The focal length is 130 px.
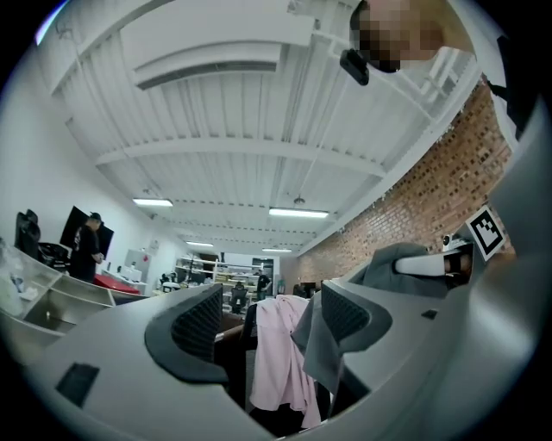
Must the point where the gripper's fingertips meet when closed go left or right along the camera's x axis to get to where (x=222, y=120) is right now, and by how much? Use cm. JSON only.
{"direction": "left", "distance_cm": 63.7}

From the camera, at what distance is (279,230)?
429.8 cm

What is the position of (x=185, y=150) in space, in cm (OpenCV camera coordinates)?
(-117.1, -90.1, 144.0)

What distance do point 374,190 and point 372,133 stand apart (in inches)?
39.62

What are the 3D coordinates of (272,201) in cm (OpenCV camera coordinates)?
(0.4, -33.8, 289.4)

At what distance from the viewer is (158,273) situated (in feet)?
10.85

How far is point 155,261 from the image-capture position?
328.9cm

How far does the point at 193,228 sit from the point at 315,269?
4406mm

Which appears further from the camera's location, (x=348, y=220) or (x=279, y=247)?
(x=279, y=247)

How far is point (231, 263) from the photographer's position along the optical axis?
178.53 inches

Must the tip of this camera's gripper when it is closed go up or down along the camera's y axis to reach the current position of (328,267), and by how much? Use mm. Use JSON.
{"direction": "down", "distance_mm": 1335}

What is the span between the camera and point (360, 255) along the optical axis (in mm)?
2151

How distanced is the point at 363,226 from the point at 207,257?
5.26 metres

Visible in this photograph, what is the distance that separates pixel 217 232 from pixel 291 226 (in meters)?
2.61

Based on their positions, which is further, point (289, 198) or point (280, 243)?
point (280, 243)

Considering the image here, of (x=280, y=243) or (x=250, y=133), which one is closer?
(x=250, y=133)

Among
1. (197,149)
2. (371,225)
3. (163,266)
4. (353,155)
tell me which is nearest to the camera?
(197,149)

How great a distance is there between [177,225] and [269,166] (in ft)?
13.45

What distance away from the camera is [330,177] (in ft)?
6.98

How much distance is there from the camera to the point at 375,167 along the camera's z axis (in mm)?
1695

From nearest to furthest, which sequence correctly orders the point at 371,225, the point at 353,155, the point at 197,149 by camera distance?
the point at 197,149, the point at 353,155, the point at 371,225

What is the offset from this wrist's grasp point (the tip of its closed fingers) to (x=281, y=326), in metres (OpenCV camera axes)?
(0.022, 0.321, 0.254)

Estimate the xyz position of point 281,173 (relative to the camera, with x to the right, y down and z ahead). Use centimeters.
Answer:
(15.0, -73.9, 213.0)

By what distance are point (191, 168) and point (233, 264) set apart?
3627 mm

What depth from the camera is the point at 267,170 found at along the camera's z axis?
82.29 inches

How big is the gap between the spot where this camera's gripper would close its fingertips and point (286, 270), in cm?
527.9

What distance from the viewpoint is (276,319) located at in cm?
37.9
